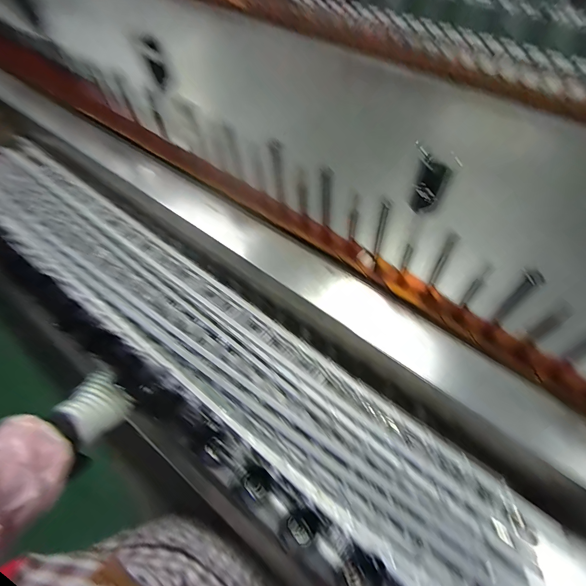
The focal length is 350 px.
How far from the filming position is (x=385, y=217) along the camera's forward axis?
1.704ft

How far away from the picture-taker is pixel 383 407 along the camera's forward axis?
1.965ft

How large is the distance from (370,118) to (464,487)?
3.641 ft

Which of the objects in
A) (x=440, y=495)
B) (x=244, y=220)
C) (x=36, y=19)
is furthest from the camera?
(x=36, y=19)

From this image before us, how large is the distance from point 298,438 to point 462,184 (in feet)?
3.404

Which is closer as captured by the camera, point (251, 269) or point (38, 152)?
point (251, 269)

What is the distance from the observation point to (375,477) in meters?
0.519

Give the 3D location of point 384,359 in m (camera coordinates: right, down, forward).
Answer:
(0.168, 0.124, 0.611)

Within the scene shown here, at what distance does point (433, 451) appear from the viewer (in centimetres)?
55.0

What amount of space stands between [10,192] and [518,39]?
1.357 metres

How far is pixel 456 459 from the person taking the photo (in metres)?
0.541

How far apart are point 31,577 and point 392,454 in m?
0.471

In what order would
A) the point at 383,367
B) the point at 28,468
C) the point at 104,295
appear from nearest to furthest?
the point at 28,468 < the point at 383,367 < the point at 104,295

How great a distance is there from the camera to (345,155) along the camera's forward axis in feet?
4.143

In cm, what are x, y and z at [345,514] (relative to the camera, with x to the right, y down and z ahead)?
(8.4, 34.6, 50.6)

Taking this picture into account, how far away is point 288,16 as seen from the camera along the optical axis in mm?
1238

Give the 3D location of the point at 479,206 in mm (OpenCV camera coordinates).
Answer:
(644, -287, 1182)

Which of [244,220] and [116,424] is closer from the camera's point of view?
[116,424]

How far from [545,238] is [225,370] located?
40.87 inches

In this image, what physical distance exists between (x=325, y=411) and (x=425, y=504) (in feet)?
0.683

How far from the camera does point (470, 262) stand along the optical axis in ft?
4.119

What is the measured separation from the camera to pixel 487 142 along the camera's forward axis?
3.504ft

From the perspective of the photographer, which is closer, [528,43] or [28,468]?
[28,468]
